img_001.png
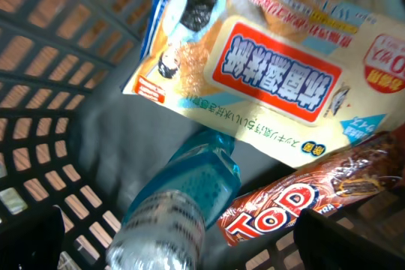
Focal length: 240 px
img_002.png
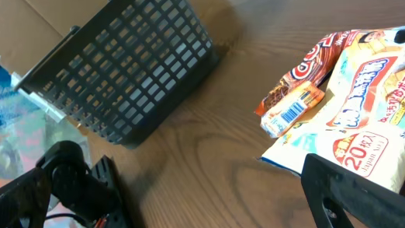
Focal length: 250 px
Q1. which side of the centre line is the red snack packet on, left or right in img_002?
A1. Right

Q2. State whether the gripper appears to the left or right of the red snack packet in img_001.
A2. Left

